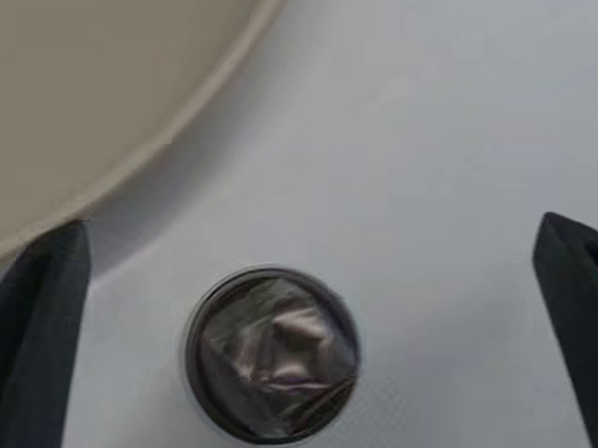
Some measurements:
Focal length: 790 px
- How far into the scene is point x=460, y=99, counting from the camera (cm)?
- About 17.5 cm from the camera.
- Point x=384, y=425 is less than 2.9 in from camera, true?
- no
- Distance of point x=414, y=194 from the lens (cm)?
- About 17.0 cm from the camera.
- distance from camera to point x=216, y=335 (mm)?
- Point x=216, y=335 sits about 156 mm away.
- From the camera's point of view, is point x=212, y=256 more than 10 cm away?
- yes
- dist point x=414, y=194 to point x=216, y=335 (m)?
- Looks like 0.052 m.
